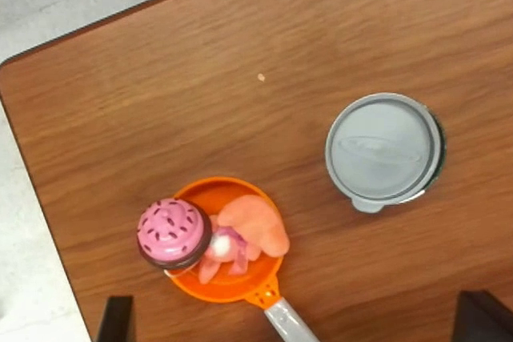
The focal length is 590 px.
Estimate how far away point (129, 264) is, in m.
0.451
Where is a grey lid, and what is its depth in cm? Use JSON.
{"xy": [386, 146], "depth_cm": 35.2}
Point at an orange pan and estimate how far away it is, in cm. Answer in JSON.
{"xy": [250, 287], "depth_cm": 41.0}
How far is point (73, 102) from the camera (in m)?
0.433
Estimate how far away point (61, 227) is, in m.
0.455
